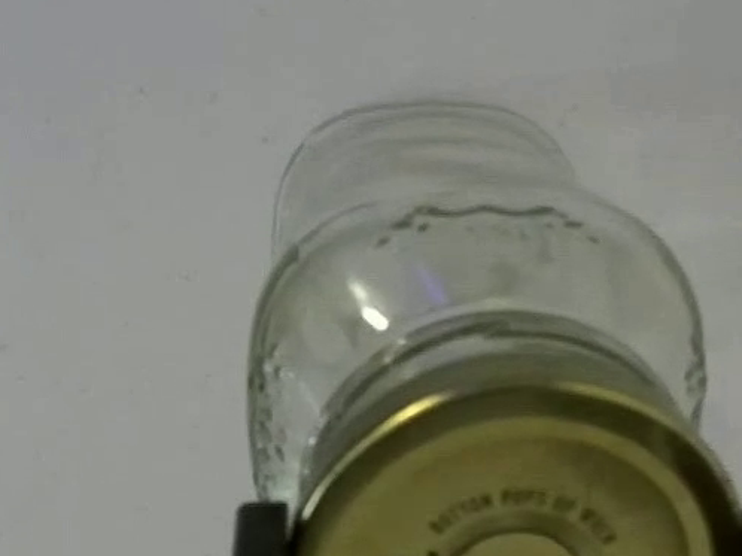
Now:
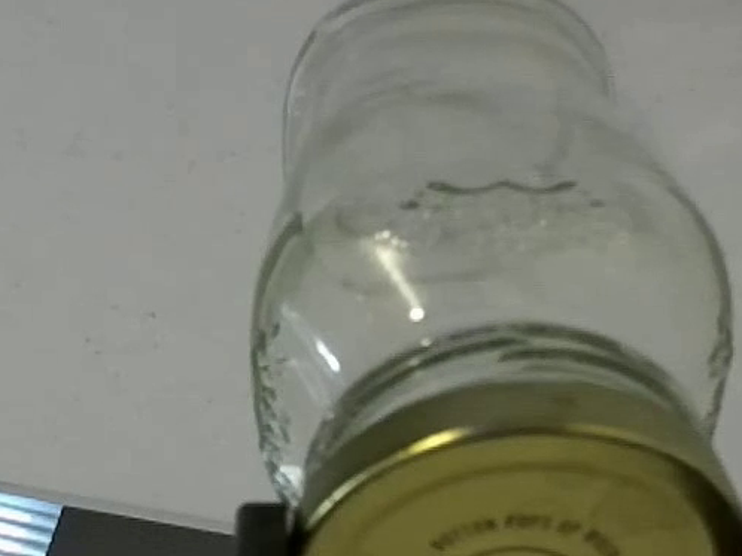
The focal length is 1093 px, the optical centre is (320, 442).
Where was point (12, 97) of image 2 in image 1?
[146, 340]
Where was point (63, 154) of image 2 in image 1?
[189, 388]
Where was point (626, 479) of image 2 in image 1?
moved
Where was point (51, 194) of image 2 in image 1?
[176, 424]
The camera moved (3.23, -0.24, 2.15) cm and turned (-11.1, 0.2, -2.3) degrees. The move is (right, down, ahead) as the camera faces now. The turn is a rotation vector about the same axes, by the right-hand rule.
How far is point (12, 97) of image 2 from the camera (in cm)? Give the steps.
Same point in image 1: (146, 340)
Lens distortion: small
Without the rotation = (146, 340) rotated by (11.1, -0.2, 2.3) degrees = (144, 112)
Disparity in x = 144 - 12 = 132 px
Pixels from centre = 144 - 320 = -176 px
Depth = (focal length * move right - pixels from centre * move ahead) / disparity = (1093 * 3.23 - (-176) * 2.15) / 132 = (3530.39 - (-378.4)) / 132 = 3908.79 / 132 = 29.6 cm
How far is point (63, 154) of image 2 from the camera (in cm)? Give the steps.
Same point in image 1: (189, 388)
Lens distortion: small
Without the rotation = (189, 388) rotated by (11.1, -0.2, 2.3) degrees = (188, 165)
Disparity in x = 188 - 63 = 125 px
Pixels from centre = 188 - 320 = -132 px
Depth = (focal length * move right - pixels from centre * move ahead) / disparity = (1093 * 3.23 - (-132) * 2.15) / 125 = (3530.39 - (-283.8)) / 125 = 3814.19 / 125 = 30.5 cm
